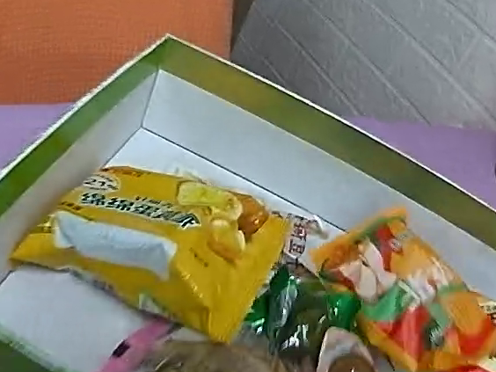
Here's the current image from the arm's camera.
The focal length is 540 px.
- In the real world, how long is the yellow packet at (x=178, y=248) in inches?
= 3.8
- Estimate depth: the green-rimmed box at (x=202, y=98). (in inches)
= 12.2
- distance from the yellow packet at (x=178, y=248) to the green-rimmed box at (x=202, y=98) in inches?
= 5.2
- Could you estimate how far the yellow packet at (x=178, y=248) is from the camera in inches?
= 8.4
